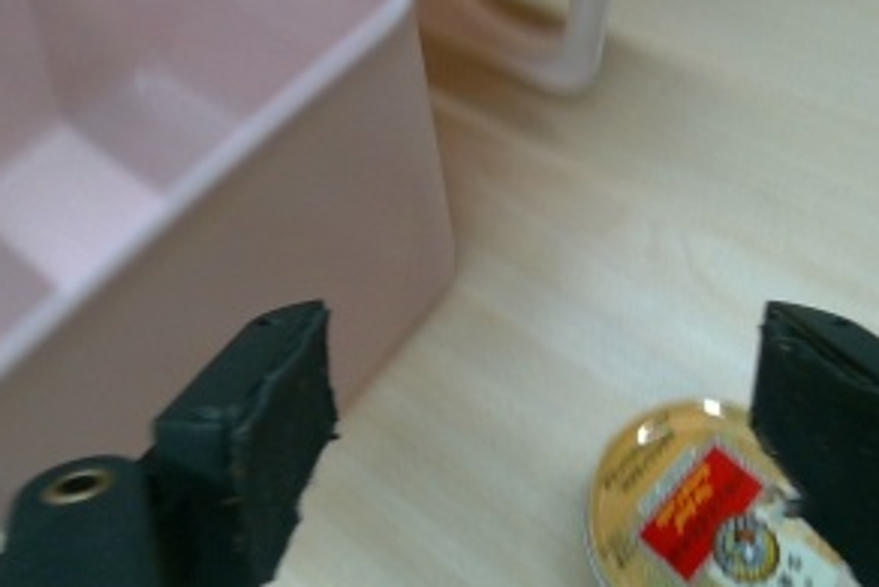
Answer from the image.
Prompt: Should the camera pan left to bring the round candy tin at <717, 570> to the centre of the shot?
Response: no

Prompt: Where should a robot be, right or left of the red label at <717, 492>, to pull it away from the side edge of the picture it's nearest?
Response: left

